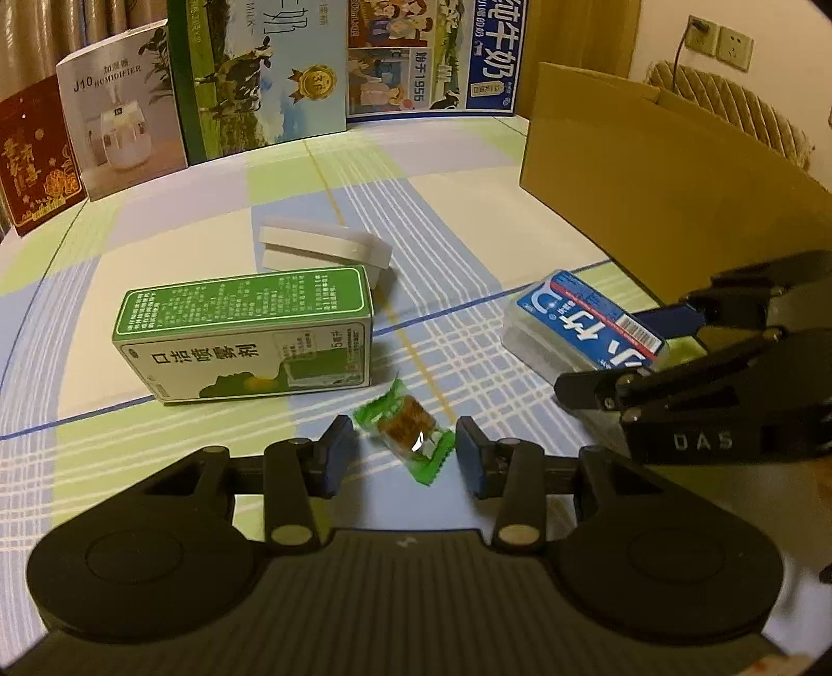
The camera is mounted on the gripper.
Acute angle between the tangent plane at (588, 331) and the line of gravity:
85 deg
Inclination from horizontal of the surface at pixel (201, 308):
7 deg
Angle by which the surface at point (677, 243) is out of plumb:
3 deg
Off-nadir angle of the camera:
42 deg
